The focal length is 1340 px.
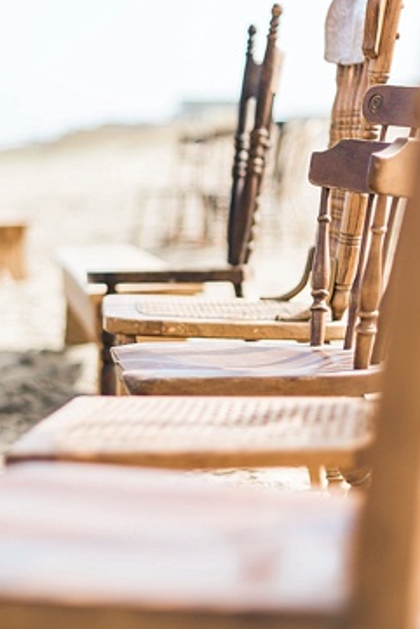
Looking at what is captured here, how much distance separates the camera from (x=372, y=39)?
127 inches

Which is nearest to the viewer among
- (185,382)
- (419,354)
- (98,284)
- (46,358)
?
(419,354)

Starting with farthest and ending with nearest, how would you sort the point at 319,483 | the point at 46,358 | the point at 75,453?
the point at 46,358 → the point at 319,483 → the point at 75,453

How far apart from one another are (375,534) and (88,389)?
461 centimetres

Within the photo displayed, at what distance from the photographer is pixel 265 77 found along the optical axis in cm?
459

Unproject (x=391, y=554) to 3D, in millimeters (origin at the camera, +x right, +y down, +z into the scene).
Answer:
(138, 184, 1032)

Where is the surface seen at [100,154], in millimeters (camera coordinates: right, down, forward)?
(-2569, -3753, 31181)

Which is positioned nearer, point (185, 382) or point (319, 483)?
point (185, 382)

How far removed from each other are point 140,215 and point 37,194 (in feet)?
18.2

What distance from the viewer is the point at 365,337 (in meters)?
2.56

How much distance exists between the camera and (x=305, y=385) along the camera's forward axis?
2.39 meters

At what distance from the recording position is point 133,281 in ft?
14.3

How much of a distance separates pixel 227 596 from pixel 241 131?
399cm

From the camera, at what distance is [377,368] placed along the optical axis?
2475 mm

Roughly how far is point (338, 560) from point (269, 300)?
9.59 ft

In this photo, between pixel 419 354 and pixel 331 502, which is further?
pixel 331 502

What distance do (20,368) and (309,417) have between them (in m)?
4.41

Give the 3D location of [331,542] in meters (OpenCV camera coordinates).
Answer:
(0.11, 0.20, 1.19)

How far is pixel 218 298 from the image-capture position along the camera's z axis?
407cm

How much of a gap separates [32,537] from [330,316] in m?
2.33

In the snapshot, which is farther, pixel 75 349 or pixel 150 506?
pixel 75 349

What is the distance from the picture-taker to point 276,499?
1371 millimetres

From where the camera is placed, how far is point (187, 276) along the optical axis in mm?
4416
